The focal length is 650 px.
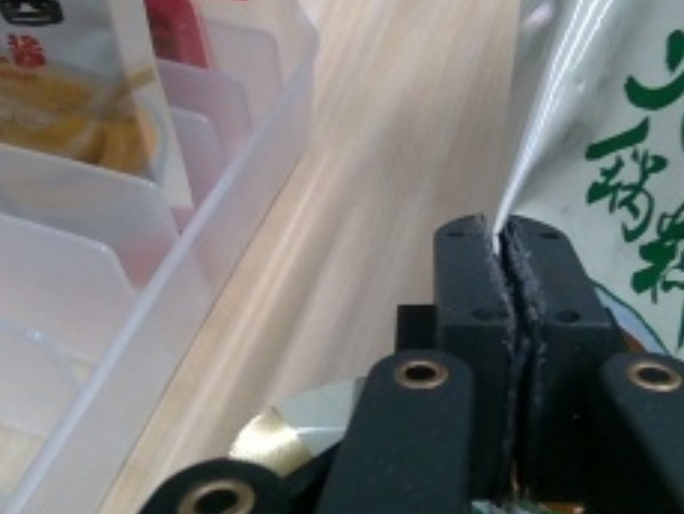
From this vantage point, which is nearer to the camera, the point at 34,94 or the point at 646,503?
the point at 646,503

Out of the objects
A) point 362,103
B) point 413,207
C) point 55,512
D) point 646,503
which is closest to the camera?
point 646,503

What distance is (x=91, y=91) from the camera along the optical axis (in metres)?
0.185

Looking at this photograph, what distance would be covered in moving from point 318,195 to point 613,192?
150mm

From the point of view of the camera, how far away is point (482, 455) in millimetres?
80

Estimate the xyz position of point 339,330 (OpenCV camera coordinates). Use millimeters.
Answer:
(0, 25, 223)

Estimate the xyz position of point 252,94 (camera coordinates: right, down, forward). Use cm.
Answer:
(-3.2, -6.0, 24.2)

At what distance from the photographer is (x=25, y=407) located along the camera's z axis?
209 millimetres

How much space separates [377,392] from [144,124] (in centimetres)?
14.5

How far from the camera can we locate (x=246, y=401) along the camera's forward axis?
208mm

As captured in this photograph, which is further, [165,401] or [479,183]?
[479,183]

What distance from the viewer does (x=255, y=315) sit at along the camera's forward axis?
0.228m

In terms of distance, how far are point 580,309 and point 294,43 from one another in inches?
7.83

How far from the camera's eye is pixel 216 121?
0.769 ft

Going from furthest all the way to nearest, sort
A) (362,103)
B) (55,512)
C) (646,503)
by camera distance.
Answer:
(362,103)
(55,512)
(646,503)

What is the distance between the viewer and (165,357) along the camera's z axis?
19.8 cm

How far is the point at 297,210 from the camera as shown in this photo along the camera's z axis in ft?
0.847

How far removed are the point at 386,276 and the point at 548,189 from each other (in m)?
0.120

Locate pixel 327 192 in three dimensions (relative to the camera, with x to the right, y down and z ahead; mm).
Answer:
(-5, -26, 264)

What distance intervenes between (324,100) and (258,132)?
97mm

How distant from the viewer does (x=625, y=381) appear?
0.068 meters

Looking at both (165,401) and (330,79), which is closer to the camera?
(165,401)

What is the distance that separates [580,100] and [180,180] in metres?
0.131
